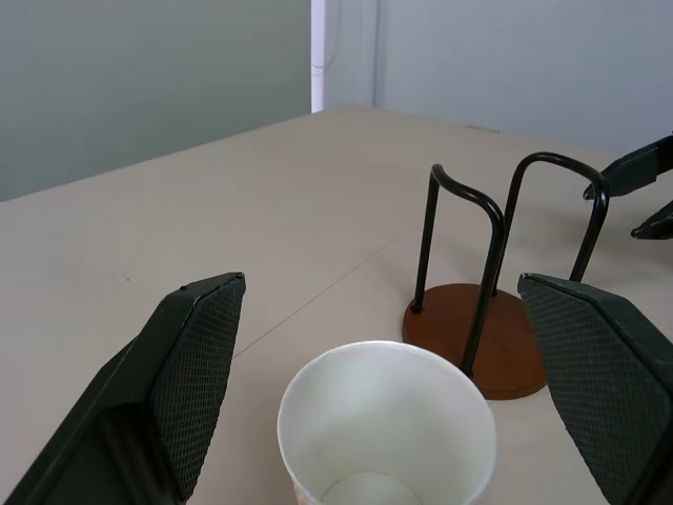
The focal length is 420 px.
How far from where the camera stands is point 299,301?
1.063ft

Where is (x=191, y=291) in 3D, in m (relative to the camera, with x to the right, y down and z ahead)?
(-0.029, 0.008, 0.082)

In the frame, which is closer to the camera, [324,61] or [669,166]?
[669,166]

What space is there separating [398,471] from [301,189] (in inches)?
14.45

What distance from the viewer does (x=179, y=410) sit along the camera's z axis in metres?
0.066

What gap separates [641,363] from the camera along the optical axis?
63 millimetres

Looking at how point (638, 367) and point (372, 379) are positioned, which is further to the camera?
point (372, 379)

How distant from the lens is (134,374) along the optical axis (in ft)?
0.199

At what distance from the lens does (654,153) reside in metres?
0.287

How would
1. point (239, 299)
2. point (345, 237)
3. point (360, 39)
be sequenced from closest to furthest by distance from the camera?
point (239, 299)
point (345, 237)
point (360, 39)

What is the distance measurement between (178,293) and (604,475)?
0.277 ft

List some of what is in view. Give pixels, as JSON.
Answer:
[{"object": "cup", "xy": [387, 431]}]

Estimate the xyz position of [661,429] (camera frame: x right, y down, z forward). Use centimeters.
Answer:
(4.7, 2.6, 5.9)

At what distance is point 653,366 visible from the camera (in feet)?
0.201

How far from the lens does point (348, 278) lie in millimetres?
348

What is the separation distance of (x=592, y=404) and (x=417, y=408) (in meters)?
0.110

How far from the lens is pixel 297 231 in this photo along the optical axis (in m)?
0.417
